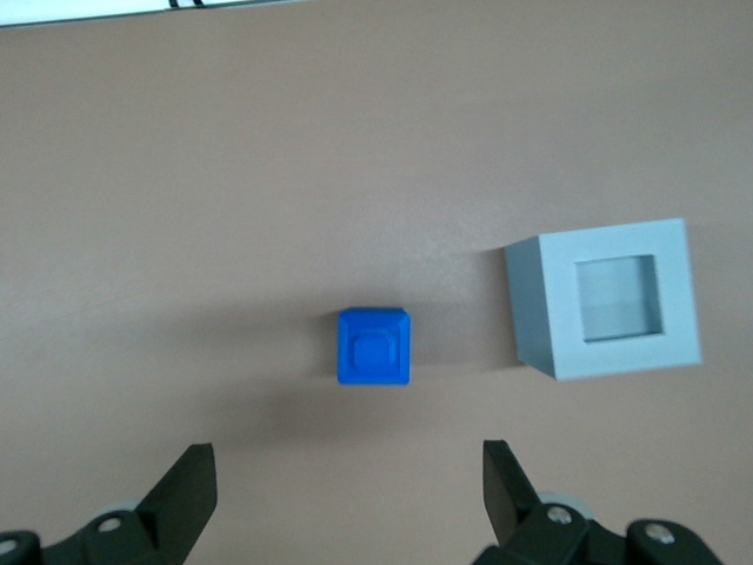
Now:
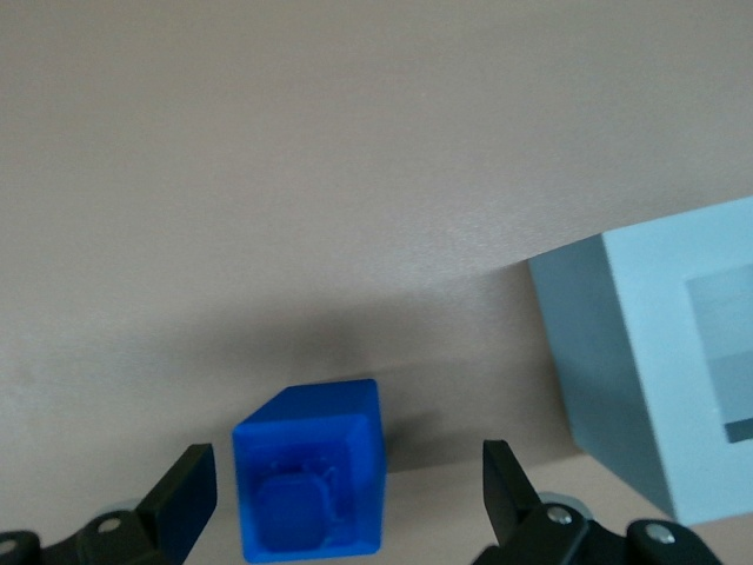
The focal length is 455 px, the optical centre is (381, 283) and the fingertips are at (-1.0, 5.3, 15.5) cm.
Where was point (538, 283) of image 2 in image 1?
[507, 260]
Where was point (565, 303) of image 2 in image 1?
[520, 272]
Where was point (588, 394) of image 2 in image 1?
[526, 327]
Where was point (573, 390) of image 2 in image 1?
[519, 324]
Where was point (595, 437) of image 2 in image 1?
[527, 349]
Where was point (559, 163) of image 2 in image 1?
[530, 190]
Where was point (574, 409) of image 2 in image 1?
[519, 336]
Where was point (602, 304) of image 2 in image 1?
[536, 272]
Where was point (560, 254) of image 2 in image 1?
[520, 245]
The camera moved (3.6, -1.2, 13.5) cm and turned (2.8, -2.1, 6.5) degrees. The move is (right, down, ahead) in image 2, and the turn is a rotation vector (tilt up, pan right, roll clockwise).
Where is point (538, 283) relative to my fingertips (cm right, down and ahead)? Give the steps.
In image 1: (507, 260)
Lens distortion: small, but the point shifts too little to triangulate reliably
Estimated depth ~ 20.8 cm
Right of the camera = (x - centre x) * depth / focal length = (538 - 381) * 20.8 / 455 = 7.2 cm
Down from the camera = (y - centre y) * depth / focal length = (283 - 283) * 20.8 / 455 = 0.0 cm
Offset = (right, down, depth) - fingertips = (7.2, 0.0, 20.8) - (-1.0, 5.3, 15.5) = (8.2, -5.3, 5.3) cm
Between the fingers? no
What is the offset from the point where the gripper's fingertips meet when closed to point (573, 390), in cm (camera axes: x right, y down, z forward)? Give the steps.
In image 1: (519, 324)
Lens distortion: small
Corrected for the turn = (519, 324) rotated by (-2.8, 2.1, -6.5) degrees = (543, 330)
Disparity in y = 330 - 390 = -60 px
Pixels from centre = 330 - 283 = 47 px
Depth = (focal length * move down - pixels from centre * move ahead) / disparity = (455 * (-1.2) - 47 * 13.5) / (-60) = (-546 - 634.5) / (-60) = -1180.5 / (-60) = 19.7 cm
Right of the camera = (x - centre x) * depth / focal length = (573 - 381) * 19.7 / 455 = 8.3 cm
Down from the camera = (y - centre y) * depth / focal length = (390 - 283) * 19.7 / 455 = 4.6 cm
Offset = (right, down, depth) - fingertips = (8.3, 4.6, 19.7) - (-1.0, 5.3, 15.5) = (9.3, -0.7, 4.2) cm
Between the fingers? no
